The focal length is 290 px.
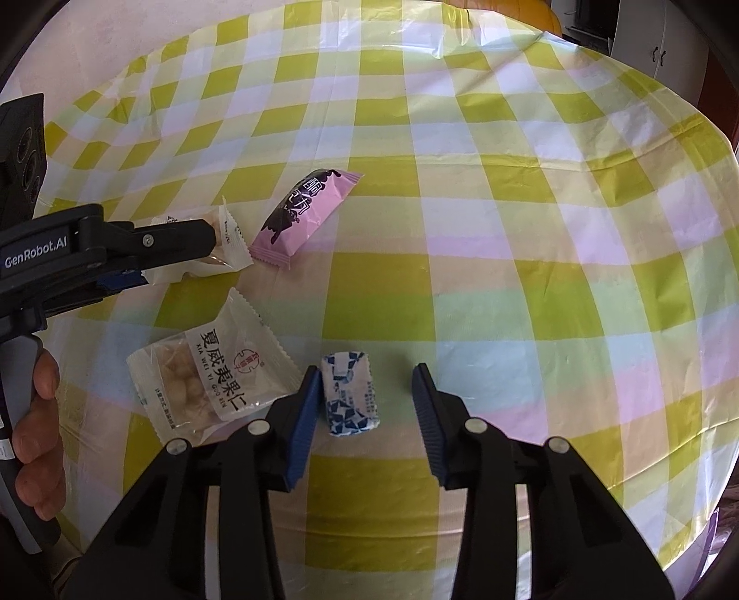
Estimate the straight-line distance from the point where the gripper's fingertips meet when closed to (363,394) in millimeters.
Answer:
19

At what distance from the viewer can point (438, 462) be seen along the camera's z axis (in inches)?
2.98

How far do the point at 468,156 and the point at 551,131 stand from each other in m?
0.11

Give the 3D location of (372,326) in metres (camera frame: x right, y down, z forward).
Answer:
(0.002, 0.011, 0.143)

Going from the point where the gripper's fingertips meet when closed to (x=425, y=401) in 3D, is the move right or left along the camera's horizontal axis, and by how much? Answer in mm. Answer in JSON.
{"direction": "right", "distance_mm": 21}

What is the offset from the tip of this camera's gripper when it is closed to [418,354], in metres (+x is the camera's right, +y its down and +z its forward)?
(0.023, -0.013, 0.005)

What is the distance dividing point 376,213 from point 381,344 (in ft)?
0.31

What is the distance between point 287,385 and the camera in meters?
0.12

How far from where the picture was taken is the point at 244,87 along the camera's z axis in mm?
274

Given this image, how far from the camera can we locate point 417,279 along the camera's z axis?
0.16 m

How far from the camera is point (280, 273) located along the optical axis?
0.16m

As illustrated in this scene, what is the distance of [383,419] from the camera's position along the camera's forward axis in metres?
0.12

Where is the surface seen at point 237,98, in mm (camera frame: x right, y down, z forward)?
(-174, -273, 274)

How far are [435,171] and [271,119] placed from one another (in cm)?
20.1

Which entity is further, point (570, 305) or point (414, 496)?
point (570, 305)

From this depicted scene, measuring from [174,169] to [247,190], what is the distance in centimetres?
13.7

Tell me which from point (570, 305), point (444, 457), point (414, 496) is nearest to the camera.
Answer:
point (444, 457)

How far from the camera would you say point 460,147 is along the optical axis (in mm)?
217

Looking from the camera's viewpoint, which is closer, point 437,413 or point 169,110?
point 437,413

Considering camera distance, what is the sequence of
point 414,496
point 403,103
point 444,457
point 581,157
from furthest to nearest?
point 403,103 > point 581,157 > point 414,496 > point 444,457

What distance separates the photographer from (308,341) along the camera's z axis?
0.454ft

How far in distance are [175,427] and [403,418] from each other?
0.350ft

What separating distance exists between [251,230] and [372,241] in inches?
3.36

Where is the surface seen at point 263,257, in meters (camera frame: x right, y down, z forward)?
(-0.062, -0.028, 0.161)

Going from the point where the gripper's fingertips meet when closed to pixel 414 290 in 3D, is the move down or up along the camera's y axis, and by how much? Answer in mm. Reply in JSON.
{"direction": "up", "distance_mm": 44}

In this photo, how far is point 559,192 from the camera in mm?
184

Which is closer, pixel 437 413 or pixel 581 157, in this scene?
pixel 437 413
